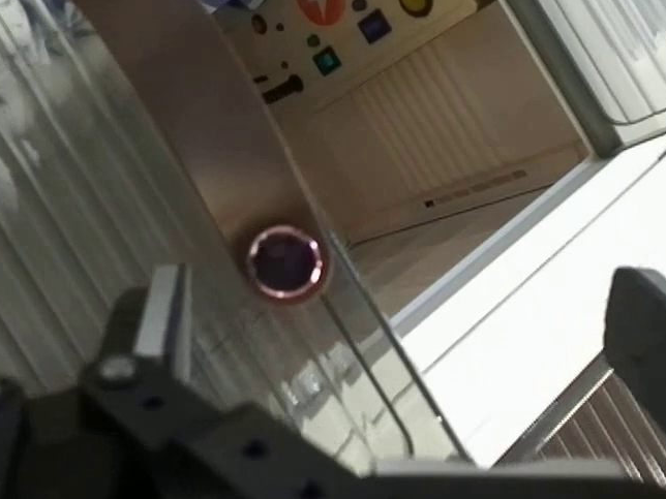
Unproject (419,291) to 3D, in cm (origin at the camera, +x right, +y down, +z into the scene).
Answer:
(3.7, 1.8, 33.7)

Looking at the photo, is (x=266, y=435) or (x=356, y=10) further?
(x=356, y=10)

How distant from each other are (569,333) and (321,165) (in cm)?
29.2

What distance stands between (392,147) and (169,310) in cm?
41.0

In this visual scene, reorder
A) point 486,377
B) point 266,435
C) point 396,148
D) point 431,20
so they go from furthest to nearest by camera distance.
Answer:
1. point 396,148
2. point 431,20
3. point 486,377
4. point 266,435

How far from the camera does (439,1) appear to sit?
401 millimetres

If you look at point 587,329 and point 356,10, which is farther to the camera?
point 356,10

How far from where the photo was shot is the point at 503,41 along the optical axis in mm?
416

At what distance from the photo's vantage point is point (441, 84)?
1.540ft

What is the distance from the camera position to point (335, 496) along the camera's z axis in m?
0.086

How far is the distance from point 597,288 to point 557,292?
2.5 centimetres

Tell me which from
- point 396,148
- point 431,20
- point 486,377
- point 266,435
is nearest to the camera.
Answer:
point 266,435

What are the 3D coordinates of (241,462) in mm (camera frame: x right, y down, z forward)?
(-11, 25, 90)

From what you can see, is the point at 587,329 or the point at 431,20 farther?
the point at 431,20

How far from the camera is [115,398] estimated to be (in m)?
0.108

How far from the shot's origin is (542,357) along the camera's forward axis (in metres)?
0.319

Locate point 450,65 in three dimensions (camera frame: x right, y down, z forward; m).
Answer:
(0.069, -0.110, 0.454)

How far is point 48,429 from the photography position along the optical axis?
10.8 cm

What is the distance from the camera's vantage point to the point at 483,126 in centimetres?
47.4

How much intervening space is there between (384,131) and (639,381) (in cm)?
38.4

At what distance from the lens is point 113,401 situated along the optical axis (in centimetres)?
10.7

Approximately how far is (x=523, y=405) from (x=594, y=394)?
0.047 m
